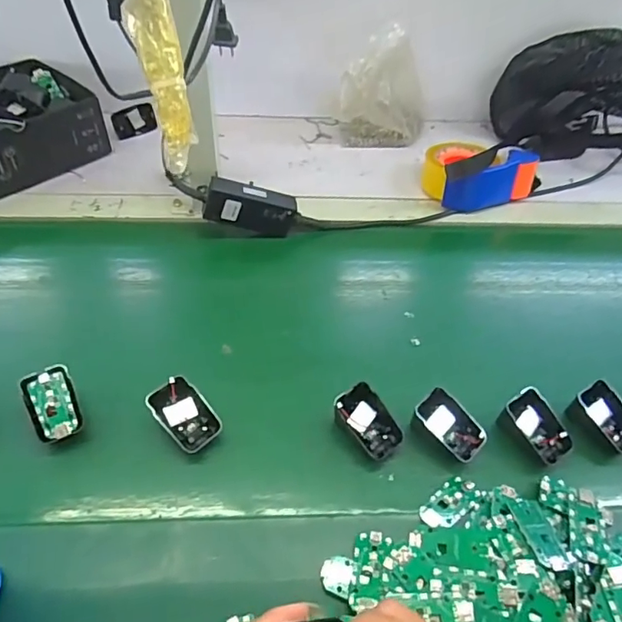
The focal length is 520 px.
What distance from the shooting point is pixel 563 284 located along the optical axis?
2.224ft

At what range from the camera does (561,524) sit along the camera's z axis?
0.450m

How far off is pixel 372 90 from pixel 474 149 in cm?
17.8

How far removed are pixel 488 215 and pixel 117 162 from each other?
0.585 m

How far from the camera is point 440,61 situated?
86.6cm

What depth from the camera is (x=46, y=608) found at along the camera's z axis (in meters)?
0.391

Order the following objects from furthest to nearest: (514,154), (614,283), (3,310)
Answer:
(514,154) → (614,283) → (3,310)

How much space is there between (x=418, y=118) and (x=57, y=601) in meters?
0.802

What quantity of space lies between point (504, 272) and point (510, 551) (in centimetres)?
39.1

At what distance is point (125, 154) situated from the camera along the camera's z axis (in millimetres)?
842

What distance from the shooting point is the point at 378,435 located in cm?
49.8

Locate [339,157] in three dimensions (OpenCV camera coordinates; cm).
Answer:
(4.7, -25.1, 84.1)

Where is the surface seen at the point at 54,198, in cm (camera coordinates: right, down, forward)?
(-36.0, -15.8, 72.2)

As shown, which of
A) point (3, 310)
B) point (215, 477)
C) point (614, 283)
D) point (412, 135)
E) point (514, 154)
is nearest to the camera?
point (215, 477)

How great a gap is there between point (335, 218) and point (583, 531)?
1.514 ft

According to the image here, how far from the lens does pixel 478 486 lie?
47.9 centimetres

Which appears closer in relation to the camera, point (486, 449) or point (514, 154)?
point (486, 449)

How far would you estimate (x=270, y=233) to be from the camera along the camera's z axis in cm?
68.6

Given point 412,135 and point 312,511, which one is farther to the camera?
point 412,135

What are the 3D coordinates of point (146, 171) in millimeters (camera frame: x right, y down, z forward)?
(-272, -230, 849)

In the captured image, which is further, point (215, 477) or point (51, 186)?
point (51, 186)

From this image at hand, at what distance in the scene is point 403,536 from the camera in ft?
1.436

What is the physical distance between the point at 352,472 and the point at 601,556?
0.711 ft
